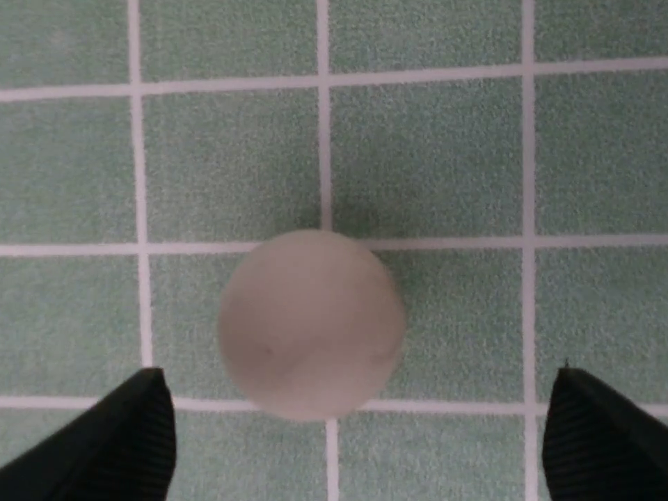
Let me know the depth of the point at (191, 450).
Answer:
roughly 0.158 m
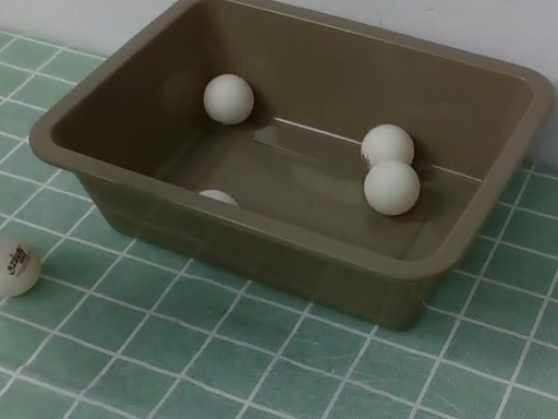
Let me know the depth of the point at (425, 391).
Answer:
roughly 0.605 m
